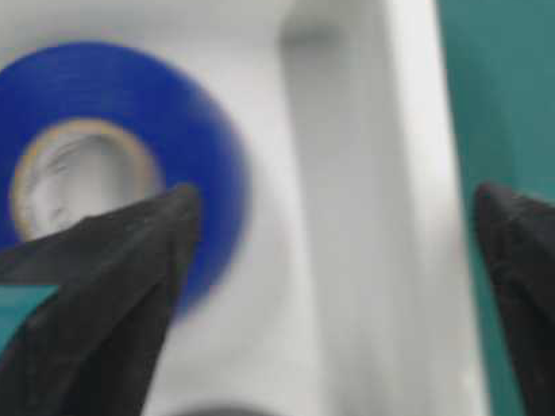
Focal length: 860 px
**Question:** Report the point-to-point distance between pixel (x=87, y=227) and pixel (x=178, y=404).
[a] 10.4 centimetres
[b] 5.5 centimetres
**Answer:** [a] 10.4 centimetres

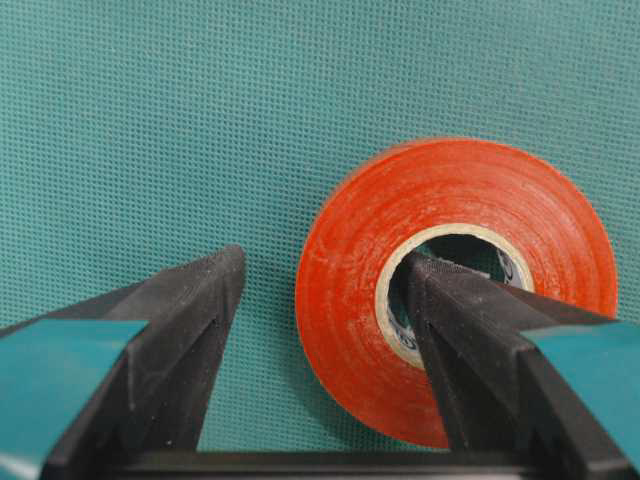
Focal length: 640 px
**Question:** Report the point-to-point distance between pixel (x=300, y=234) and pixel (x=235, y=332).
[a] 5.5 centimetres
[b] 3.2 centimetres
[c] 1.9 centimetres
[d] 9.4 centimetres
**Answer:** [b] 3.2 centimetres

